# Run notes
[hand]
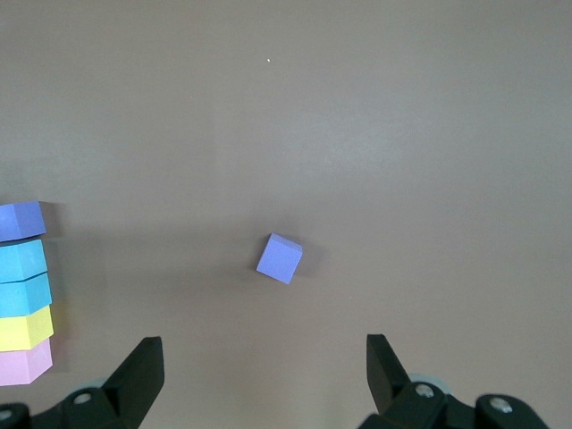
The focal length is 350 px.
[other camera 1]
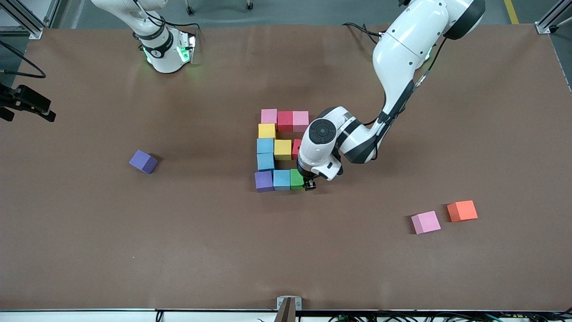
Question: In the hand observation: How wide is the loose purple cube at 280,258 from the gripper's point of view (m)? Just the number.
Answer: 0.061

